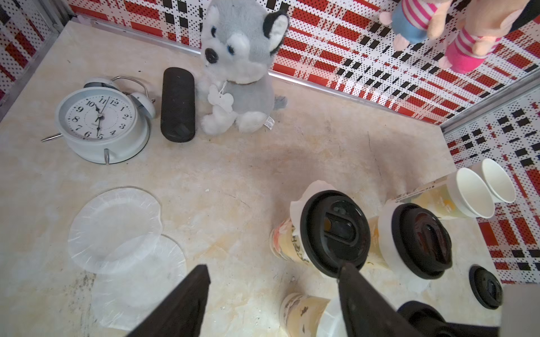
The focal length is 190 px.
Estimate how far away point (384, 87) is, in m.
0.632
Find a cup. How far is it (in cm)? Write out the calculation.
Pixel: (456, 195)
Edges: (443, 176), (444, 219)
Size in the image = √((444 - 443)² + (219 - 176)²) = 43 px
Physical size ≈ 7.7 cm
Depth = focal length × physical size / size in the image = 190 × 7.7 / 43 = 34.0 cm
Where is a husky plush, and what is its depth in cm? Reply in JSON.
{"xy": [242, 34], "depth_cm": 25.6}
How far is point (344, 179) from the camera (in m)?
0.475
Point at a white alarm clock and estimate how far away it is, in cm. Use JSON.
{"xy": [100, 117], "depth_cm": 30.2}
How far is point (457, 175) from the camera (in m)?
0.342
